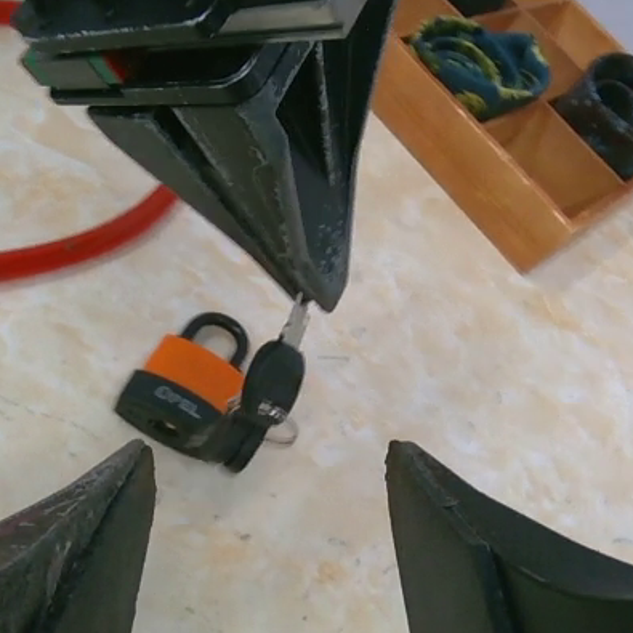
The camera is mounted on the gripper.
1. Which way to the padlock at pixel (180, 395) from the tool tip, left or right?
Left.
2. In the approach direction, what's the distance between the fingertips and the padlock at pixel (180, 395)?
3.1 inches.
